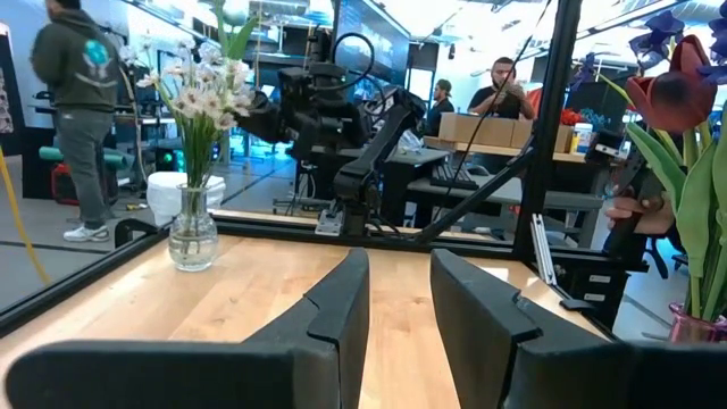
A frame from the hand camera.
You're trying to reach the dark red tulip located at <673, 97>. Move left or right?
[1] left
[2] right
2

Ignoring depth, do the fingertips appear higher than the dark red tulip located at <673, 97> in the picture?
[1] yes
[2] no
2

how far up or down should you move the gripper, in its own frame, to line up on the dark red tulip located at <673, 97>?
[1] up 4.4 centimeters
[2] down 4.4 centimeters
1

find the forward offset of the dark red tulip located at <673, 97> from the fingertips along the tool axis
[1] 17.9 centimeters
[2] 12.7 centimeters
2

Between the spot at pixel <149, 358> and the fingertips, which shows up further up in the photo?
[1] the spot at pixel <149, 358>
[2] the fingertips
2

